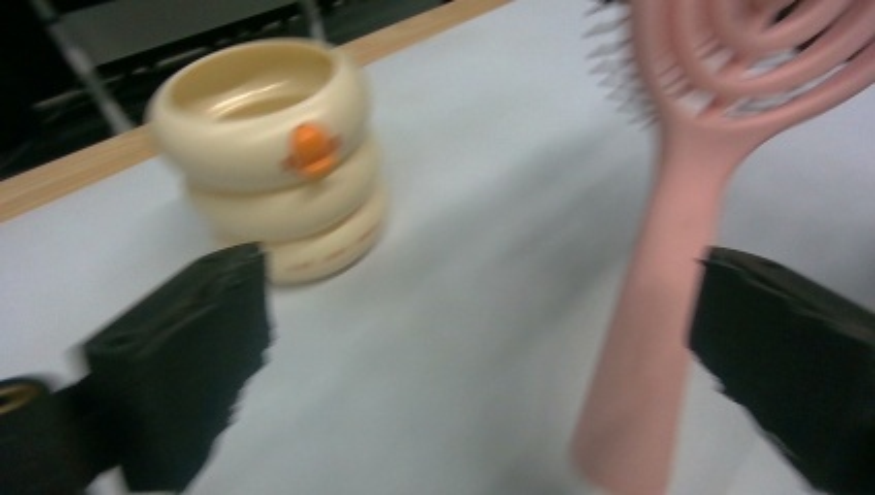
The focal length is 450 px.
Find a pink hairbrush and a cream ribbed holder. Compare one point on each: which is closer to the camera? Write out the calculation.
Pink hairbrush: pixel (741, 64), depth ~ 12.1 cm
Cream ribbed holder: pixel (265, 137), depth ~ 18.3 cm
Comparison: 12.1 < 18.3
Closer to the camera: pink hairbrush
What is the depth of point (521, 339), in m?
0.22
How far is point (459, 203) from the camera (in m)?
0.29
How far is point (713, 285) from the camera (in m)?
0.08
